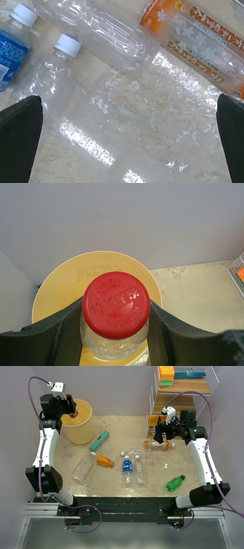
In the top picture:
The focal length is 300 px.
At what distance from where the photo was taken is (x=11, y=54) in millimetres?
381

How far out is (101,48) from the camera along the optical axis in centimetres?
37.5

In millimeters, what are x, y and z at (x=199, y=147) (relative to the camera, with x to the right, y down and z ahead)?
(107, 77, 419)

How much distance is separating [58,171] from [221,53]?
27.5 cm

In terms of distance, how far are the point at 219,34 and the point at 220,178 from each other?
20.0cm

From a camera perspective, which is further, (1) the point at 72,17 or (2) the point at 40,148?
(2) the point at 40,148

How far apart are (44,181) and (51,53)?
18.1 cm

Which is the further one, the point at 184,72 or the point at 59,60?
the point at 184,72

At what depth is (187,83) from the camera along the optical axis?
417mm

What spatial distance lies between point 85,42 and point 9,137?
28.1cm

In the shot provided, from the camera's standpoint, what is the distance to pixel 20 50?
15.31 inches

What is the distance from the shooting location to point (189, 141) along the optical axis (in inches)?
16.53

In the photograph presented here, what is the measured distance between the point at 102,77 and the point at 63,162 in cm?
13.2

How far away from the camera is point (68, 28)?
0.380 metres

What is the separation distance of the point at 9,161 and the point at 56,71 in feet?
0.916

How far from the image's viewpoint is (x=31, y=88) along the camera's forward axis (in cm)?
38.3

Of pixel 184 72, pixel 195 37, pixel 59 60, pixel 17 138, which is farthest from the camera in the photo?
pixel 184 72

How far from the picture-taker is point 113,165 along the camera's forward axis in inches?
16.93

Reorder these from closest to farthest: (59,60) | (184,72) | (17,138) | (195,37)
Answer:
(17,138)
(195,37)
(59,60)
(184,72)

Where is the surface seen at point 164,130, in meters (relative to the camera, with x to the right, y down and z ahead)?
(0.059, 0.053, 0.422)

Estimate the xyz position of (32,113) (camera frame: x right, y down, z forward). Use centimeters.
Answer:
(-4.0, 1.0, 13.8)

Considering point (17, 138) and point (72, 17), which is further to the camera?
point (72, 17)

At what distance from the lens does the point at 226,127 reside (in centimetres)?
13.3
